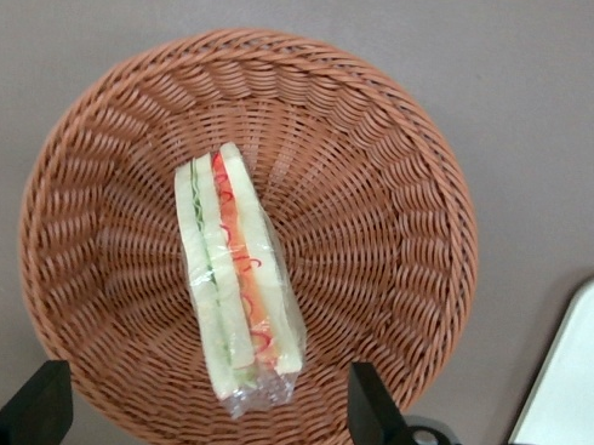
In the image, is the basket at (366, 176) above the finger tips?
Yes.
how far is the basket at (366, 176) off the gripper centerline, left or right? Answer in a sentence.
Laterally, the basket lies away from the gripper tips by 9.5 cm to the right.
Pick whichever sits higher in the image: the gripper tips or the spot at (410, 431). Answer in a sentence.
In the image, the gripper tips appear higher than the spot at (410, 431).
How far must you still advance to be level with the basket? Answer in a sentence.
Along the gripper's pointing direction, the basket lies ahead of the fingertips by 17.2 cm.
